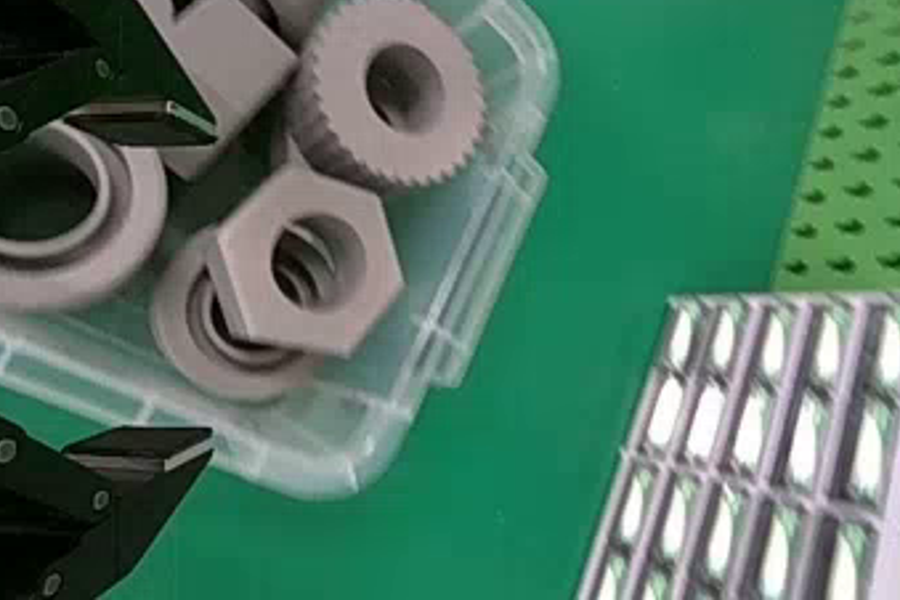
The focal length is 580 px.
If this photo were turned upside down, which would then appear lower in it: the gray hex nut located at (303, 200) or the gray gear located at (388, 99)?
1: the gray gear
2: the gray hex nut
1
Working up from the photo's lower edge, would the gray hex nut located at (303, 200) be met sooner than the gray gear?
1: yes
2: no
1
